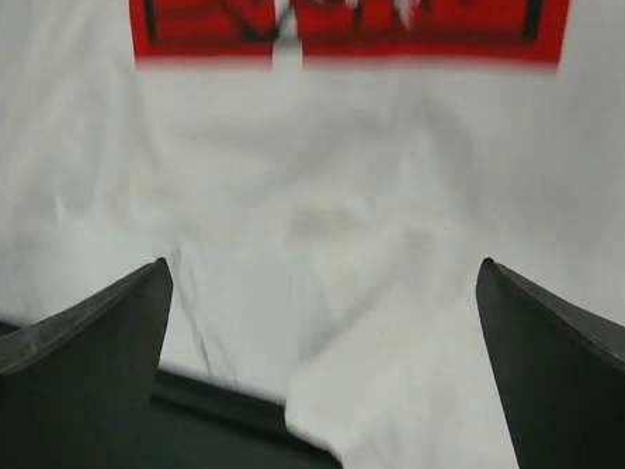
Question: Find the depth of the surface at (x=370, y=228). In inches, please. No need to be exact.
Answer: 12

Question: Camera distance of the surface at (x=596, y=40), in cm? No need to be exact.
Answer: 24

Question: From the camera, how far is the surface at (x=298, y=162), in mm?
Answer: 317

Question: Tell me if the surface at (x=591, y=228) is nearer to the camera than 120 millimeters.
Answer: No

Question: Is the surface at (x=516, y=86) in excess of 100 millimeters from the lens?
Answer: Yes

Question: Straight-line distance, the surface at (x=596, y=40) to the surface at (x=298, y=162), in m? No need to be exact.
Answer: 0.16

